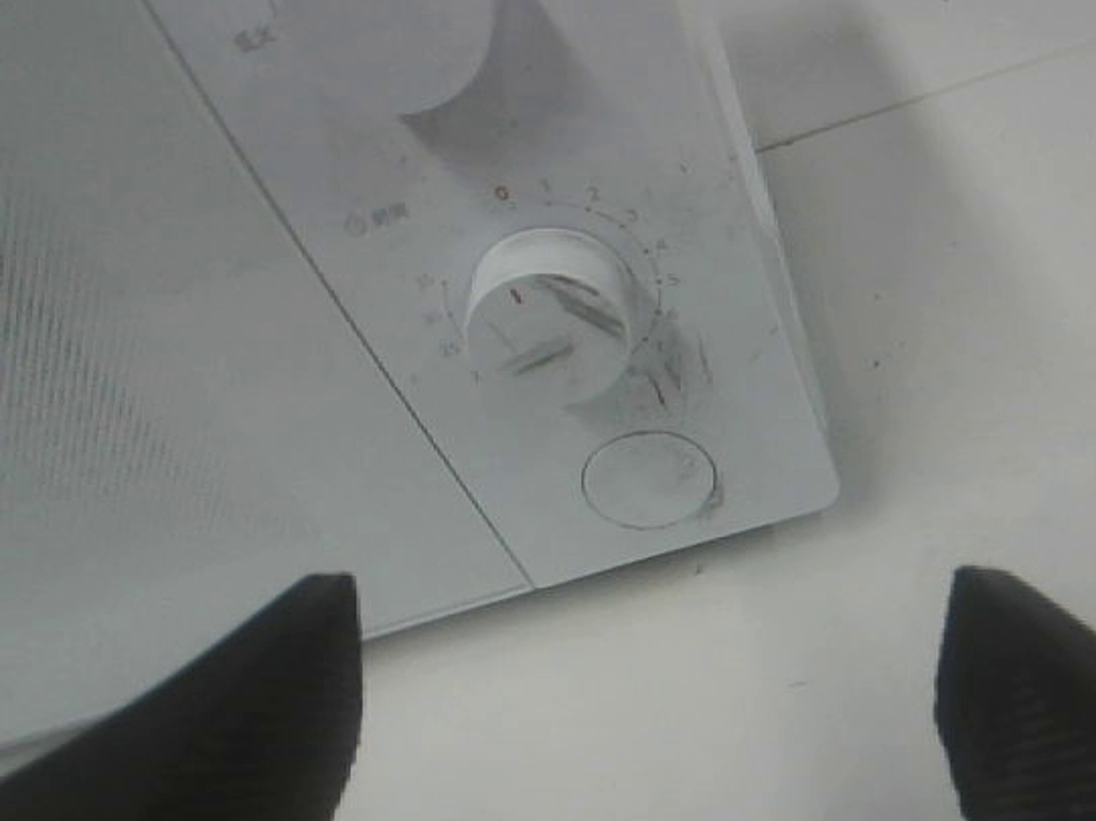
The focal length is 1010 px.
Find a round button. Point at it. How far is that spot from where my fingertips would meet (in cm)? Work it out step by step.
Where the fingertips would meet: pixel (649, 645), depth ≈ 12.0 cm
Round button: pixel (649, 477), depth ≈ 26.7 cm
Forward = object depth − fingertip depth = 26.7 − 12.0 = 14.7 cm
Right of the fingertips ≈ 0.0 cm
Down from the fingertips ≈ -0.6 cm
Total distance = √(forward² + right² + down²) = √(14.7² + 0.0² + (-0.6)²) = 14.7 cm
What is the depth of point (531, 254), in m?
0.212
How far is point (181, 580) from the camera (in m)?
0.288
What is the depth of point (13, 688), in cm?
31.2
